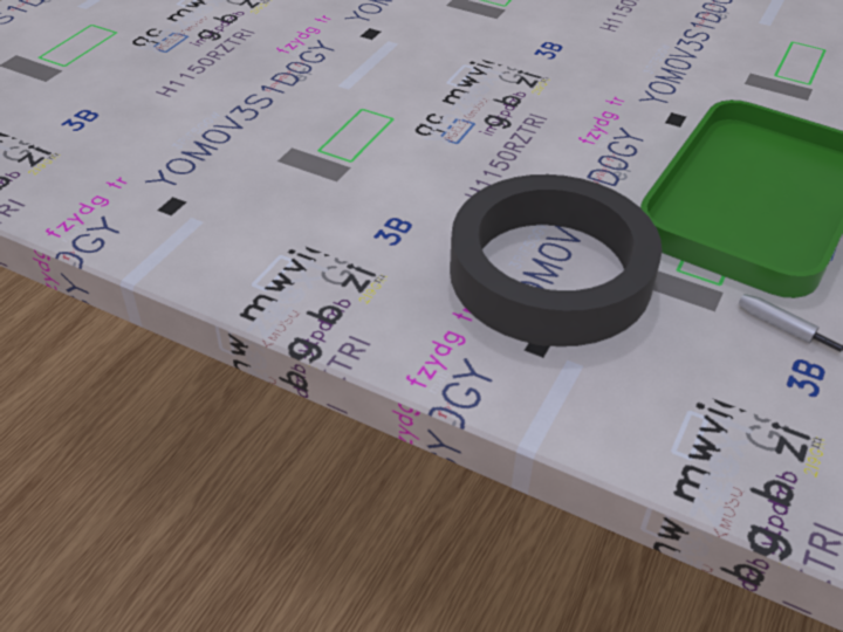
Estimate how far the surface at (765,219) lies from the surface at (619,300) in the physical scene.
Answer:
around 5.1 in
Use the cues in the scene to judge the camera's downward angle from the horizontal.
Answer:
around 45 deg
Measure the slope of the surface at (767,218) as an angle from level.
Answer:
around 0 deg
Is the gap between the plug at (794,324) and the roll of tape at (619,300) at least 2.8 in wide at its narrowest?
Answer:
no
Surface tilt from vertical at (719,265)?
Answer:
around 0 deg
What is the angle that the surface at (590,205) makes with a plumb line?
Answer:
around 1 deg
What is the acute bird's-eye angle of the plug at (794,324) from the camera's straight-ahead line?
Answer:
around 51 deg
